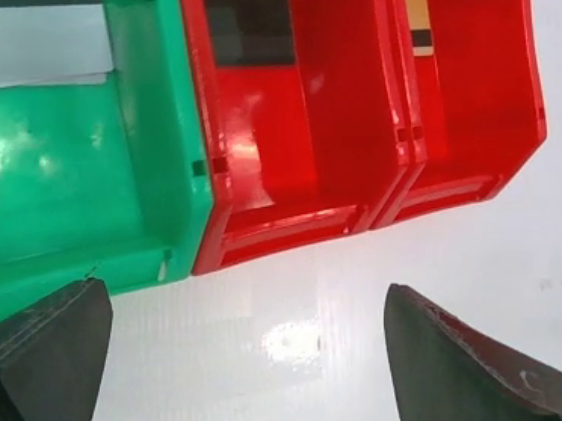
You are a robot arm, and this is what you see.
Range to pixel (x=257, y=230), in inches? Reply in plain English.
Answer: 12.2 inches, roughly.
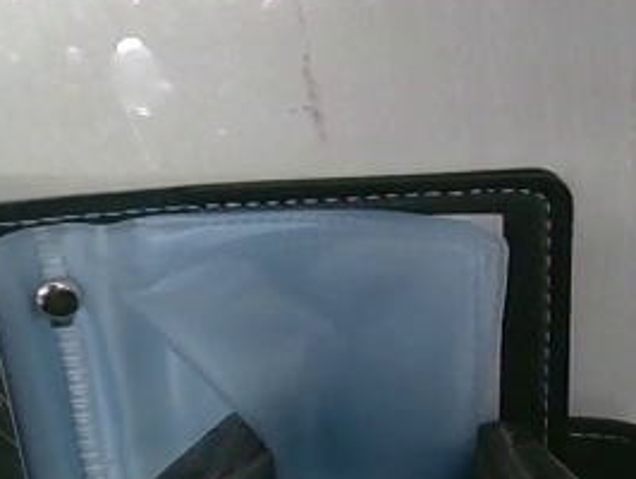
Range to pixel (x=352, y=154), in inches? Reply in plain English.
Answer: 5.6 inches, roughly.
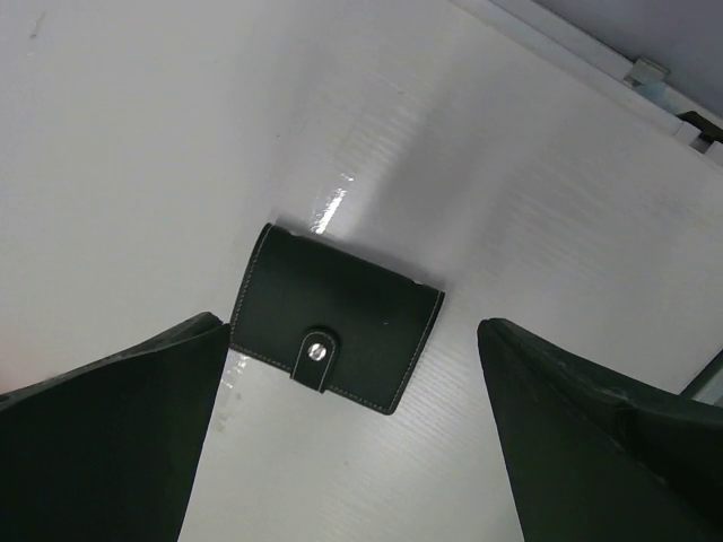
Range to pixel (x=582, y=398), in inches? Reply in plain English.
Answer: 3.2 inches, roughly.
